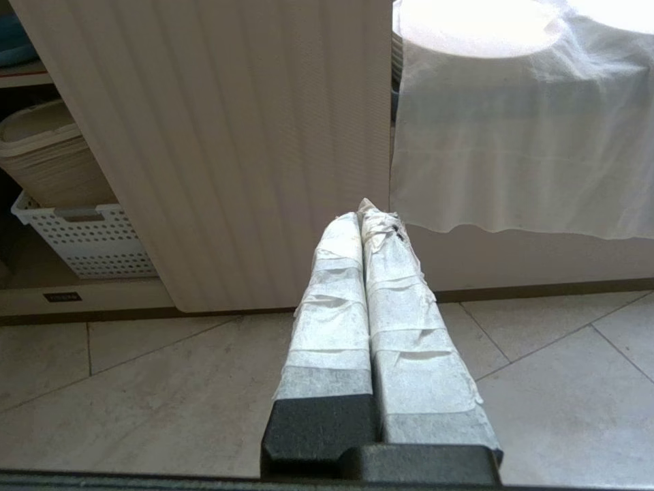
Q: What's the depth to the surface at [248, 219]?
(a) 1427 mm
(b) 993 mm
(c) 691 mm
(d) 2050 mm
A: (c)
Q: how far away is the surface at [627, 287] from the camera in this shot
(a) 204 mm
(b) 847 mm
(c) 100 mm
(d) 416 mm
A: (b)
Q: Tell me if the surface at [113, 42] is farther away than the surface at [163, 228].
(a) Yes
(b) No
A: (b)
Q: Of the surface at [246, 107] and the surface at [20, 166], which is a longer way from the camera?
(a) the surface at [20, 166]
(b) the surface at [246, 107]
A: (a)
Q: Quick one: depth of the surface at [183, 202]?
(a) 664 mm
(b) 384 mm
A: (a)
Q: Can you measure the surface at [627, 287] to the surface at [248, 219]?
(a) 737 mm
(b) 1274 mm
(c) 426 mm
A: (a)
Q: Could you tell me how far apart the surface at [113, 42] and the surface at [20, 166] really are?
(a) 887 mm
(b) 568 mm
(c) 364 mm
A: (c)
